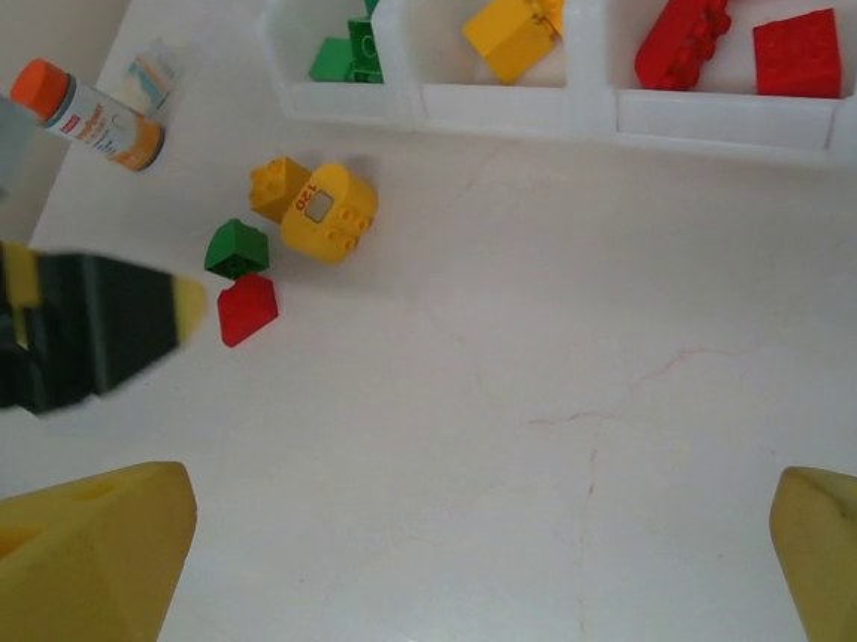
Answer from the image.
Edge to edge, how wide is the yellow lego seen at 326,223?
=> 4.9 centimeters.
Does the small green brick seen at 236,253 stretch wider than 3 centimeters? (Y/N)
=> Y.
